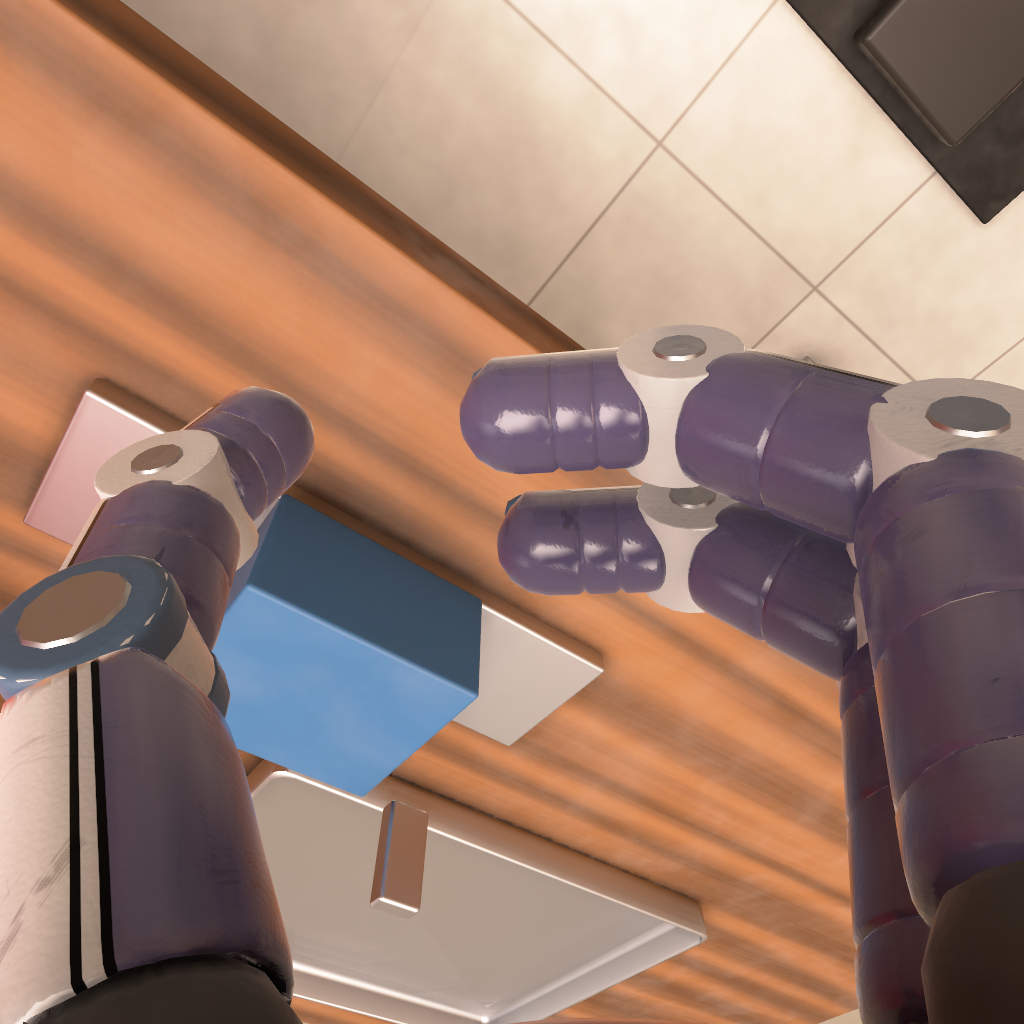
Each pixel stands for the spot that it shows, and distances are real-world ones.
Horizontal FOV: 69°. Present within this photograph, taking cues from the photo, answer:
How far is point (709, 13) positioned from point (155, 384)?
828 mm

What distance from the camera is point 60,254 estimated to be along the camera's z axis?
25.6cm

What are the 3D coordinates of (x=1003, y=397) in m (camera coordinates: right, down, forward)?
(0.049, -0.012, 0.075)

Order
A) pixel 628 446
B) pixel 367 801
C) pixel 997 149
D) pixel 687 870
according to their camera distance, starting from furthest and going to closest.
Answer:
pixel 997 149 > pixel 687 870 > pixel 367 801 > pixel 628 446

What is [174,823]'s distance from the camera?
61 mm

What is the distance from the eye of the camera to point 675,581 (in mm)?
108

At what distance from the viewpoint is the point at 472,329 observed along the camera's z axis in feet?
0.899

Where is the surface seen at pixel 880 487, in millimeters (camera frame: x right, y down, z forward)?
(36, -2, 72)

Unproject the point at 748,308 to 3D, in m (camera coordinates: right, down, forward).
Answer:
(0.332, -0.285, 1.041)

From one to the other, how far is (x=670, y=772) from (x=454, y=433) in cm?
26.5

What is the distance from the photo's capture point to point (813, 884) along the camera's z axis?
530 millimetres

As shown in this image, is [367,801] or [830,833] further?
[830,833]

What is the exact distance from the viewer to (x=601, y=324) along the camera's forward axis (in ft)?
3.458

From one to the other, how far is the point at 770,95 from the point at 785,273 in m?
0.223

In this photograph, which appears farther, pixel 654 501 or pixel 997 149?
pixel 997 149

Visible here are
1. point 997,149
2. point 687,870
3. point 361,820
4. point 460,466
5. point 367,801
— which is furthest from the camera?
point 997,149

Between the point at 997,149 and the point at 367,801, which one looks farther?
the point at 997,149

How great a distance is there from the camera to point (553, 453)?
97 millimetres

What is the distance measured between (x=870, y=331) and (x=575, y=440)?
3.674 feet

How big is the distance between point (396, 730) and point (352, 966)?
0.412 m

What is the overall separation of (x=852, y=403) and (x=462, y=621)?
25.3cm

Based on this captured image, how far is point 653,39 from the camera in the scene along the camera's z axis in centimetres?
84.6

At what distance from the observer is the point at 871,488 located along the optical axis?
7.6 centimetres
